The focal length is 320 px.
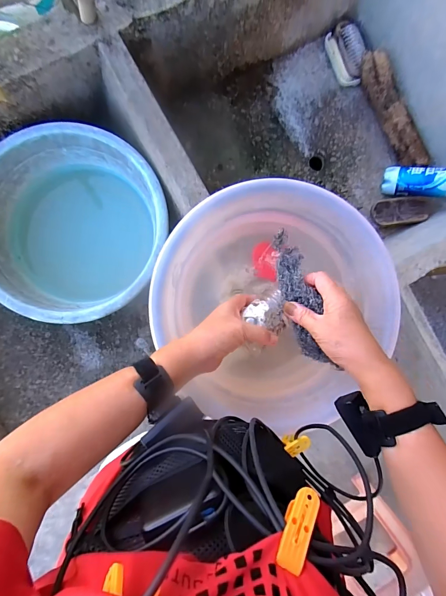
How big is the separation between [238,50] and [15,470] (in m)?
0.82

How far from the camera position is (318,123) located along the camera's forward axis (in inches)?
30.24

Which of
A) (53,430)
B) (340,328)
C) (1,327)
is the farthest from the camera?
(1,327)

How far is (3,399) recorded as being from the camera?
0.68 m

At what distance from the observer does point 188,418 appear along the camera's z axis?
1.217 feet

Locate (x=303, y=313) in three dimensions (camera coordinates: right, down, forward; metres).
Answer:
(0.102, 0.020, 0.406)

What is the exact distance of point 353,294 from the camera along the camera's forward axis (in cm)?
51.4

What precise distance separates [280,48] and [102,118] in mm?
442

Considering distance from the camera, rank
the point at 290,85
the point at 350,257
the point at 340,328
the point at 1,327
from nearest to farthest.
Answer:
the point at 340,328 → the point at 350,257 → the point at 1,327 → the point at 290,85

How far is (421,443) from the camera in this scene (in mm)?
310

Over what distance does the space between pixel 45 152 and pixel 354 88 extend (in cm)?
70.7

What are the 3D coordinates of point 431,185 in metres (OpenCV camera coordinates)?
(0.441, -0.238, 0.680)

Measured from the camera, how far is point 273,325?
17.36 inches

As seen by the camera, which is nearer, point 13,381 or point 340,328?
point 340,328

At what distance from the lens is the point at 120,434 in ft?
1.07

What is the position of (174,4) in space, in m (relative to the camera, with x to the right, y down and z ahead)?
(-0.082, -0.496, 0.542)

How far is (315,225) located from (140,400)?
354 mm

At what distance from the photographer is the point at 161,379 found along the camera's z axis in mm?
356

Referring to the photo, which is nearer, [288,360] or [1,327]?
[288,360]

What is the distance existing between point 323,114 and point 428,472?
30.02 inches

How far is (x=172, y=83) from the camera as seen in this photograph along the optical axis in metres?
0.68

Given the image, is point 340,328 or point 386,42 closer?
point 340,328

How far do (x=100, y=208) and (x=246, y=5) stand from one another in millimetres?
597
